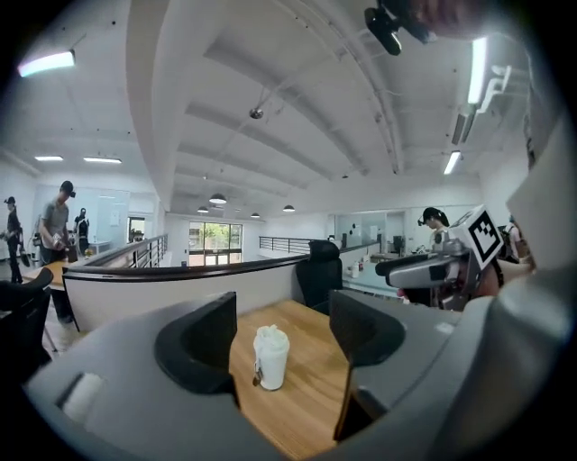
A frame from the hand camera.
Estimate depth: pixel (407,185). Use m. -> About 3.89 m.
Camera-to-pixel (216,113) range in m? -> Pixel (216,113) sits about 2.30 m away.
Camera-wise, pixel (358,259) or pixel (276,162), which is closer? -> Pixel (358,259), it seems.
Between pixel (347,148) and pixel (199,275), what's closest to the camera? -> Pixel (199,275) is nearer the lens.
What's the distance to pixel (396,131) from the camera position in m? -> Its depth is about 2.12 m.
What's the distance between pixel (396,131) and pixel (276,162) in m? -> That's roughly 3.75 m.
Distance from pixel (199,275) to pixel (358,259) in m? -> Somewhere around 2.27 m.
